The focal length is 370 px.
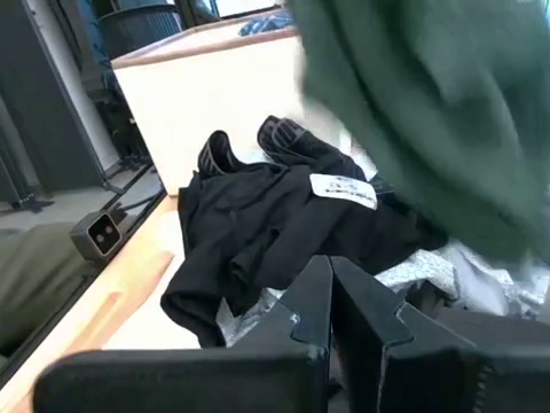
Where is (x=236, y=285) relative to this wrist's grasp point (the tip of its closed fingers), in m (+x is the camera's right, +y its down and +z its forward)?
(-0.040, 0.026, 0.105)

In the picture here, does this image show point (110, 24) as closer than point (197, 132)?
No

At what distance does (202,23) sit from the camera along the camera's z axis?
732 mm

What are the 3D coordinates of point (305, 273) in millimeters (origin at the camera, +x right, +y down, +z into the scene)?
(8, 16, 90)

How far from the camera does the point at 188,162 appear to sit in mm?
543

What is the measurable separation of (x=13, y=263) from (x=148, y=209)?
0.311m

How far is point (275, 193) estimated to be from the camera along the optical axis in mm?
233

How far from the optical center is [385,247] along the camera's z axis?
0.227 meters

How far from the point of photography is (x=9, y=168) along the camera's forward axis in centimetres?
310.7

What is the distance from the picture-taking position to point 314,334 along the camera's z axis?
0.061 meters

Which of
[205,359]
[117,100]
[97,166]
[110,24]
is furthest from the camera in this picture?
[97,166]

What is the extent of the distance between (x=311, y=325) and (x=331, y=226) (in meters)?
0.151

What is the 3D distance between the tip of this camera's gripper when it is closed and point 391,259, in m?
0.131

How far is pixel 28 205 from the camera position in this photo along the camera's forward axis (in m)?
3.188

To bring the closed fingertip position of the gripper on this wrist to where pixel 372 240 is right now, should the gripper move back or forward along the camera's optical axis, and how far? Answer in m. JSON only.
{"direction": "forward", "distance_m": 0.117}

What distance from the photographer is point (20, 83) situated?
2.875 meters

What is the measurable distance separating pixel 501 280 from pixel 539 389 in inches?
9.62

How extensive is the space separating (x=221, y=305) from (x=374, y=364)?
0.159 metres

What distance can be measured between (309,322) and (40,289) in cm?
75.2

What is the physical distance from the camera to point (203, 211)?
24.6cm

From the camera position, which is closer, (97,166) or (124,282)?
(124,282)

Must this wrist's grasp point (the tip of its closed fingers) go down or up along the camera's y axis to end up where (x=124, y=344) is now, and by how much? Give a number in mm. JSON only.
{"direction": "down", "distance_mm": 108}

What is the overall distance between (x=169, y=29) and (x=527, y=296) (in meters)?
2.305

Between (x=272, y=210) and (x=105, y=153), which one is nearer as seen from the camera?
(x=272, y=210)

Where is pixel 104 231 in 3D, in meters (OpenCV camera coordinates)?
(-0.212, 0.031, 0.477)

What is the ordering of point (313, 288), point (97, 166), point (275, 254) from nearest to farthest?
point (313, 288), point (275, 254), point (97, 166)

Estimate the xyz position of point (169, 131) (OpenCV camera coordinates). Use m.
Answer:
(-0.145, -0.103, 0.521)
